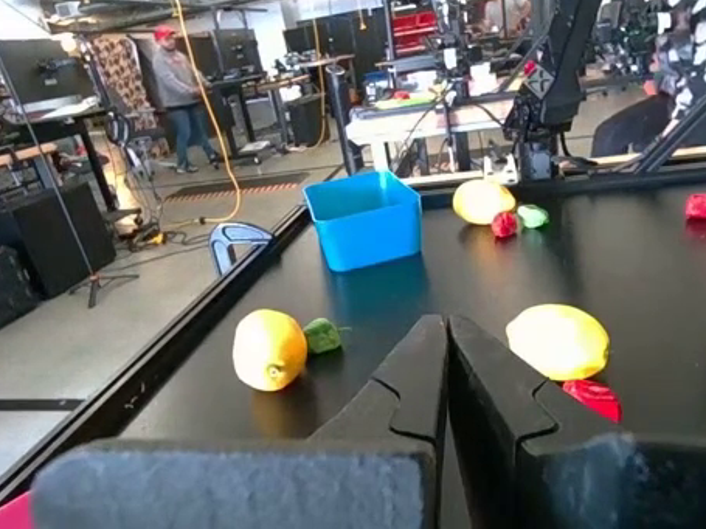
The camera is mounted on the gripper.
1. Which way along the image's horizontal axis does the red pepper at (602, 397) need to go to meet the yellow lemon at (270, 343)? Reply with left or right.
left
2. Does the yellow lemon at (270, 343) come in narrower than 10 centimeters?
yes
